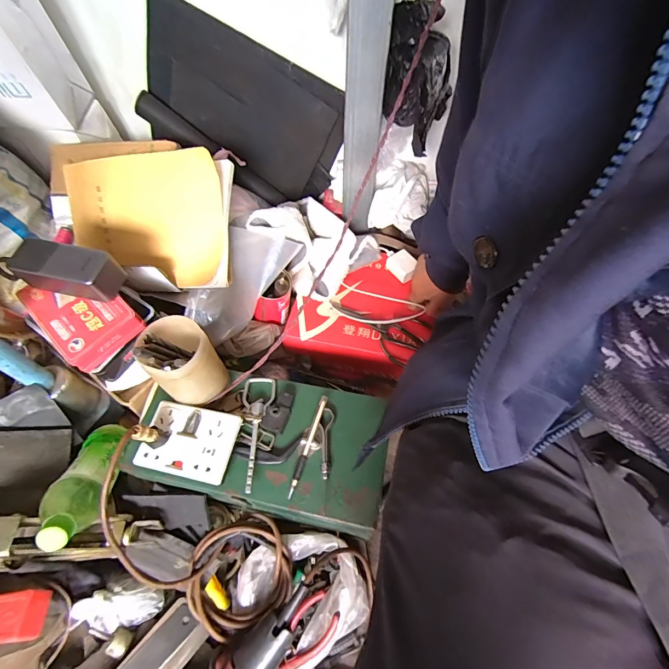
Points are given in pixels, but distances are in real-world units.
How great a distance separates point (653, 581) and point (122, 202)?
71.4cm

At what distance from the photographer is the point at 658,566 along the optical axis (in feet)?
0.70

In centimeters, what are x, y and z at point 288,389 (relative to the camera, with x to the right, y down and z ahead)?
(-6.4, 7.7, 51.1)

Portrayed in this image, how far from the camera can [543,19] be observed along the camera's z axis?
0.13 metres

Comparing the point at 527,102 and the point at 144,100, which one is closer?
the point at 527,102

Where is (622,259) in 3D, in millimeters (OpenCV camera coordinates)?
(76, -20, 96)

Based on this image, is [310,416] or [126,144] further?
[126,144]

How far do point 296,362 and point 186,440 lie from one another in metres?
0.25

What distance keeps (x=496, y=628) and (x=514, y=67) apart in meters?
0.24

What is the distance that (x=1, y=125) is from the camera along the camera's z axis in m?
0.57

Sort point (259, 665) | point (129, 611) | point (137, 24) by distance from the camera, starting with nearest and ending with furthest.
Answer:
1. point (259, 665)
2. point (129, 611)
3. point (137, 24)

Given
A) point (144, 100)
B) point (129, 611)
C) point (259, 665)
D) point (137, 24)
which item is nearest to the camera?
point (259, 665)

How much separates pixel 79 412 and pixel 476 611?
1.978 ft

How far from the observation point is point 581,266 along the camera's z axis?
4.21 inches

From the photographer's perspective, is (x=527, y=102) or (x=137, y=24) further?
(x=137, y=24)

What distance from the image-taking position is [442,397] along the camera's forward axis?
0.29 m

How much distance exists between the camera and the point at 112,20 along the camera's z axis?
53.7 cm

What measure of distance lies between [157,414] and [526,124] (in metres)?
0.47

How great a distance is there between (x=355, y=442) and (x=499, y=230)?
13.43 inches

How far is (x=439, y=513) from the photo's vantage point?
211mm

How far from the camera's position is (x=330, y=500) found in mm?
428

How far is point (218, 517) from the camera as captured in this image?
0.52 meters

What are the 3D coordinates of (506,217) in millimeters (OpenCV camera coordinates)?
(87, -60, 186)
